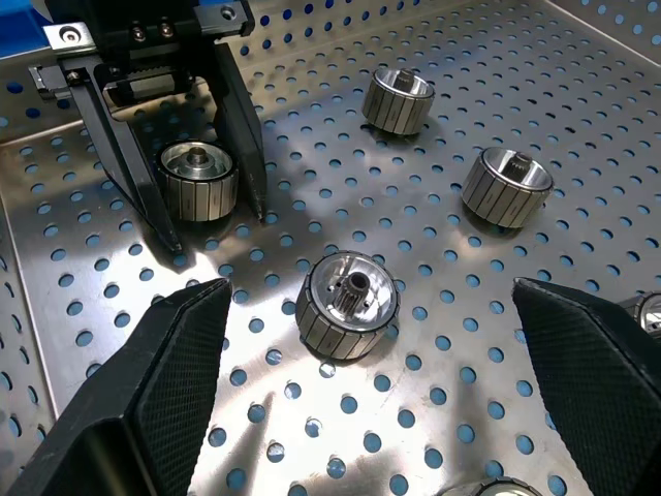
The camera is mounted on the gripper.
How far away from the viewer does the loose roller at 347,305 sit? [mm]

Maybe 142 mm.

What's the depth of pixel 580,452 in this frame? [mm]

Approximately 74 mm.

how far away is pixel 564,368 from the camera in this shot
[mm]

Roughly 80 mm.

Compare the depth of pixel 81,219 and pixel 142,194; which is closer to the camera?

Pixel 142,194 is nearer the lens.

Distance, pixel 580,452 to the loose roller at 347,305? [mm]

Around 80 mm, point to point.

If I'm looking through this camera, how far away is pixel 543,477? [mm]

139 mm or so.

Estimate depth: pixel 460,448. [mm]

Its depth is about 142 mm.

